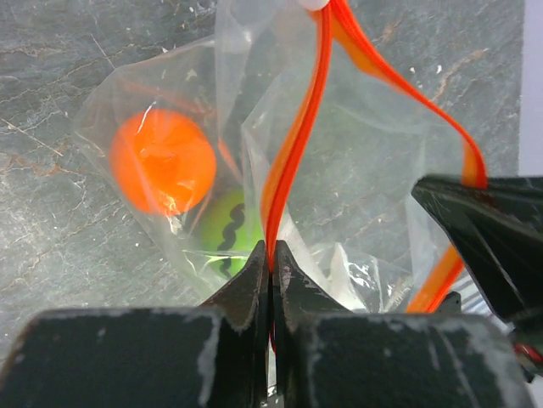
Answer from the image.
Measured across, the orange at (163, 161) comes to 8.5cm.
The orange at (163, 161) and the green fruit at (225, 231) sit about 8.8cm from each other.
